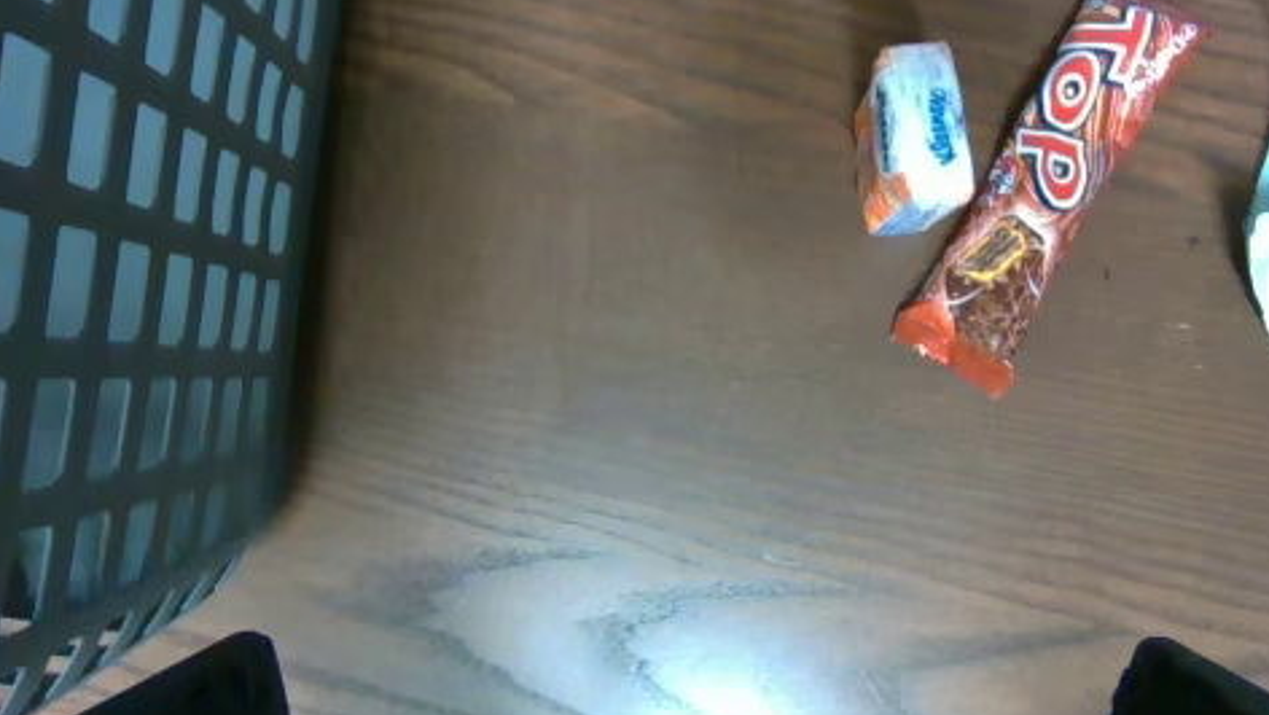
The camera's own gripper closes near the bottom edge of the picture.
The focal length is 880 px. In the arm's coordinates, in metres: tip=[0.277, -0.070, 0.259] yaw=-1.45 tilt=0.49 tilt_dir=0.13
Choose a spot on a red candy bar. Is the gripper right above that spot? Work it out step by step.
Red candy bar: pixel (1130, 38)
Going straight down, the gripper lands at: (696, 484)
Error right in the picture ≈ 0.170 m
Error up in the picture ≈ 0.177 m
Picture right, in the arm's axes = (cos(yaw), sin(yaw)) = (cos(-1.45), sin(-1.45)) = (0.121, -0.993)
Picture up, in the arm's axes = (-sin(yaw), cos(yaw)) = (0.993, 0.121)
Move = error right · picture right + error up · picture up = 0.170 · (0.121, -0.993) + 0.177 · (0.993, 0.121) = (0.196, -0.147) m
Target = tip + move = (0.277, -0.070) + (0.196, -0.147) = (0.473, -0.217) m
Length of the move = √(0.196² + (-0.147)²) = 0.245 m
Lined up (within 0.02 m)? 0.245 ≥ 0.02, so no
